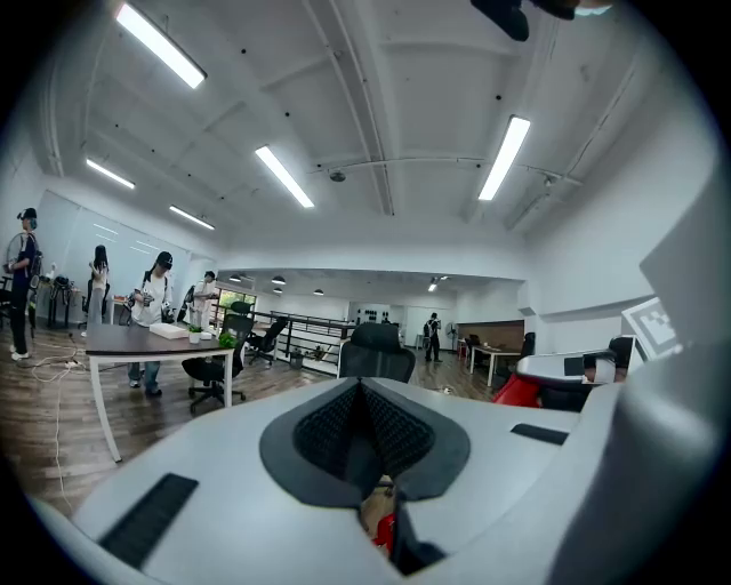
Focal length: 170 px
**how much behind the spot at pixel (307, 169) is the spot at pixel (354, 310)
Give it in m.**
2.93 meters

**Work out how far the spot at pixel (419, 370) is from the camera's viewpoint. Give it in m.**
4.08 meters

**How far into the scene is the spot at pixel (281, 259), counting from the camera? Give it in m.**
4.01 meters

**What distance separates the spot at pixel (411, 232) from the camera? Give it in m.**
3.34 meters

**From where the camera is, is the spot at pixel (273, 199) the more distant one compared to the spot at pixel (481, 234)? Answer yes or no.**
yes

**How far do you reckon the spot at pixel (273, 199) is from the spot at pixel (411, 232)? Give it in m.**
3.23 meters

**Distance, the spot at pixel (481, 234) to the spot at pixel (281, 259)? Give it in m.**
4.53 meters

